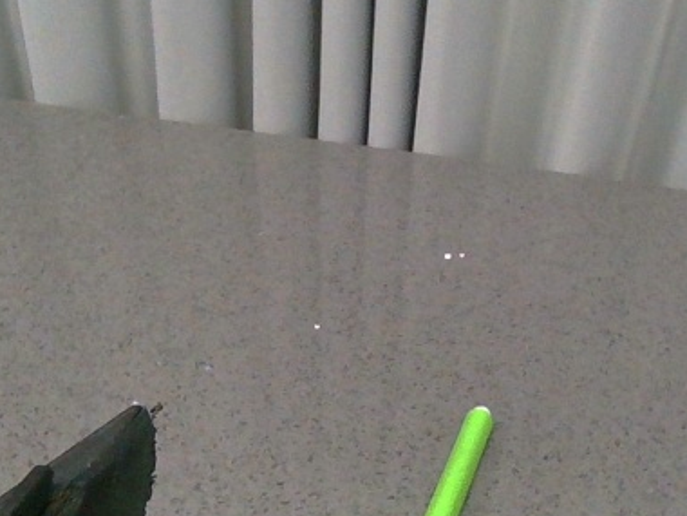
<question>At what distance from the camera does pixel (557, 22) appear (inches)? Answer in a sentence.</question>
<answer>The distance from the camera to pixel (557, 22) is 25.9 in.</answer>
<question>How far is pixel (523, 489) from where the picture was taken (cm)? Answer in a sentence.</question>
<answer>The z-distance from the camera to pixel (523, 489) is 35.8 cm.</answer>
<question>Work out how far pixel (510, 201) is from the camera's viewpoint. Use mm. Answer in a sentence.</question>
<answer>The range from the camera to pixel (510, 201) is 637 mm.</answer>
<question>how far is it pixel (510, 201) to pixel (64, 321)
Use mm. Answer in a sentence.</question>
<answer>The Euclidean distance from pixel (510, 201) to pixel (64, 321) measures 378 mm.</answer>
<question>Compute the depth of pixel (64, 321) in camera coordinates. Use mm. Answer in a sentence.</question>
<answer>Looking through the camera, pixel (64, 321) is about 475 mm away.</answer>
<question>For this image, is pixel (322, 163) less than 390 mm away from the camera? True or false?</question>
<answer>false</answer>
